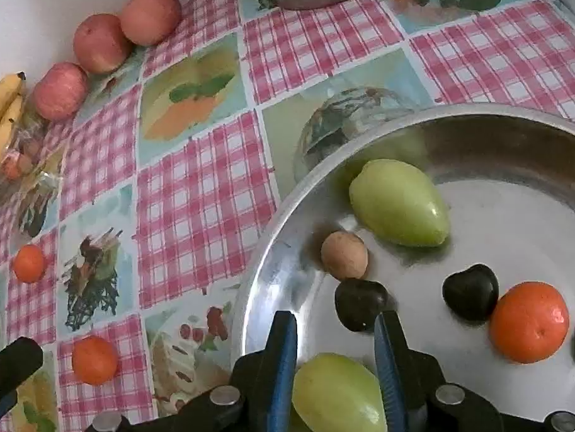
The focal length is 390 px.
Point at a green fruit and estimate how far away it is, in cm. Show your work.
Pixel: (395, 198)
Endpoints: (360, 172), (445, 240)
Size in the image = √((445 - 360)² + (240 - 172)²) = 109 px
True size ≈ 5.2 cm
Distance = focal length × true size / size in the image = 390 × 5.2 / 109 = 18.6 cm
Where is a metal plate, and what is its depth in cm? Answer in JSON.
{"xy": [545, 201], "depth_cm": 17.9}
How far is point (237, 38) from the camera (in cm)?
31.6
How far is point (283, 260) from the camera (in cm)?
19.6
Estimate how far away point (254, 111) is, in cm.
27.1
